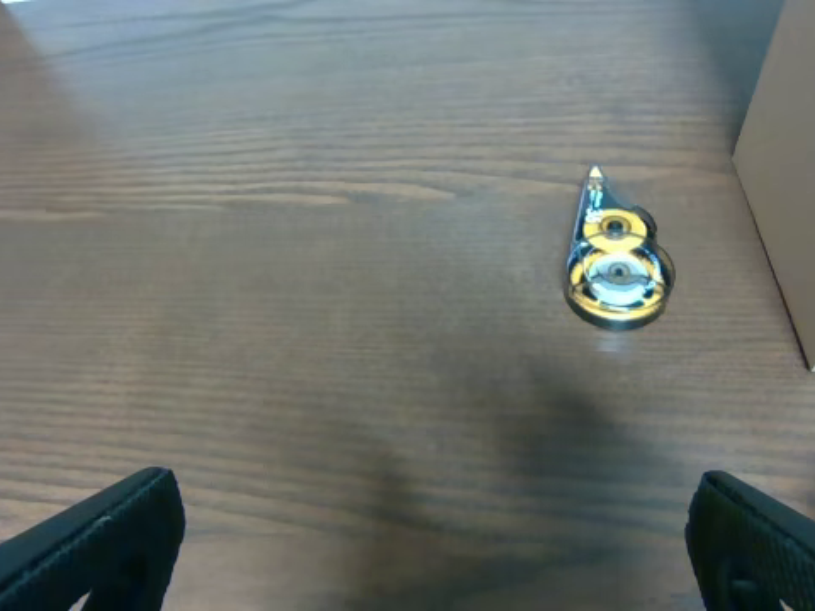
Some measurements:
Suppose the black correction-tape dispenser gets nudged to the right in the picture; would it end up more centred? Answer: no
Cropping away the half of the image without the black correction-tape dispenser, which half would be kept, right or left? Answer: right
